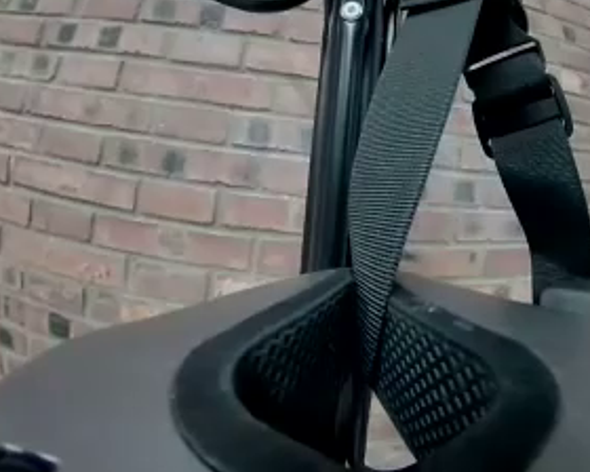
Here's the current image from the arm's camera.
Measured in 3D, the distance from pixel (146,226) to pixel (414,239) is 39.4 cm.
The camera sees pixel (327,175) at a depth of 14.2 cm.
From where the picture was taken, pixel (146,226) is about 46.4 cm away.
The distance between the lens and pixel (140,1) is 40.1 cm.
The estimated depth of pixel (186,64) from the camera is 42.3 cm.
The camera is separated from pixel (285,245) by 47.3 cm.
